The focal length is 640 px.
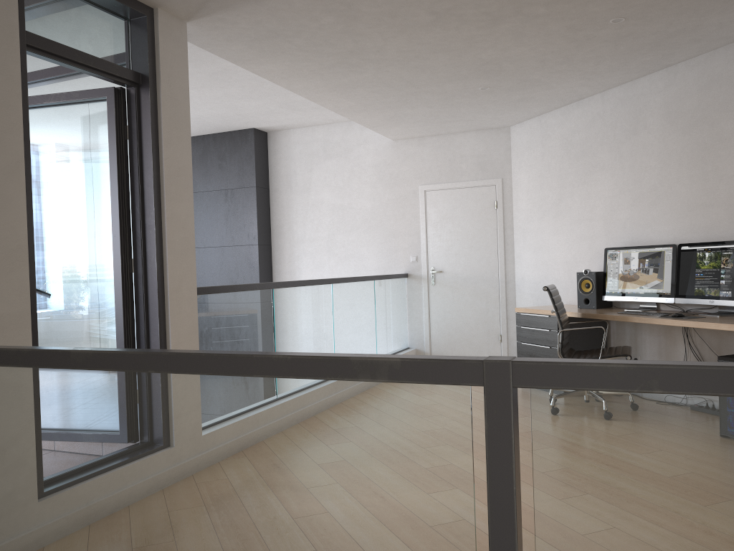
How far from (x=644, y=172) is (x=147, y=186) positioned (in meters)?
4.00

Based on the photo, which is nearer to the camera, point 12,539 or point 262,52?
point 12,539

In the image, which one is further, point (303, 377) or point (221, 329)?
point (221, 329)

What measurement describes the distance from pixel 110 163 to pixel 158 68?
0.61m

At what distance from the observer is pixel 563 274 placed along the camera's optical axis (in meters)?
6.36

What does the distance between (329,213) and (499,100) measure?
2813 mm

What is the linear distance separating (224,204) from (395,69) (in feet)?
13.0

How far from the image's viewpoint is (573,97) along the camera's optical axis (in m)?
5.93

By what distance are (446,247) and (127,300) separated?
176 inches

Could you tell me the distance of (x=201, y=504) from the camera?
1491mm

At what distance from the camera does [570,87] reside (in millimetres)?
5563

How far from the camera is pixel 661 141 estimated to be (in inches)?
203

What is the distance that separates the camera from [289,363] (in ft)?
4.47

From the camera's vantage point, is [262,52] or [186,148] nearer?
[186,148]

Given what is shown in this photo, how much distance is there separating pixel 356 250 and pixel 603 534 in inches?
267

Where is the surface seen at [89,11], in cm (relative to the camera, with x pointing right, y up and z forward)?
(-146, 139, 335)

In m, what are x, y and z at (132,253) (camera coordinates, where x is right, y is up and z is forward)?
(-1.34, 0.13, 3.64)

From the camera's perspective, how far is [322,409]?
136 centimetres

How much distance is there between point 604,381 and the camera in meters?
1.12

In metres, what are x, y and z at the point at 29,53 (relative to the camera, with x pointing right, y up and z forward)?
(-1.60, 1.05, 3.01)

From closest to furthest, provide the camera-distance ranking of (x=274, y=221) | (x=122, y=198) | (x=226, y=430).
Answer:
1. (x=226, y=430)
2. (x=122, y=198)
3. (x=274, y=221)

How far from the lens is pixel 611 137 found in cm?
569

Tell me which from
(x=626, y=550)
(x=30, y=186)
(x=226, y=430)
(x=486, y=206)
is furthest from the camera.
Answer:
(x=486, y=206)
